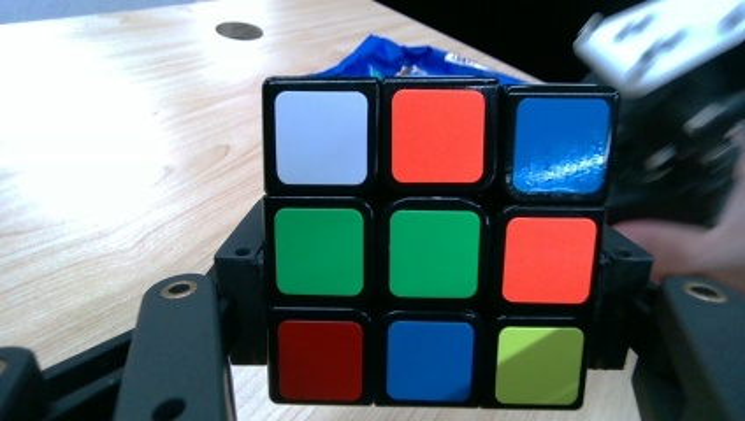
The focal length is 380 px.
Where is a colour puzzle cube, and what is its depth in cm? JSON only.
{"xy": [436, 174], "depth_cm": 6.7}
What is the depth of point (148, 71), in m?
0.322
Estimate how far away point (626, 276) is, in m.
0.073
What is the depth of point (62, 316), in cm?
16.8
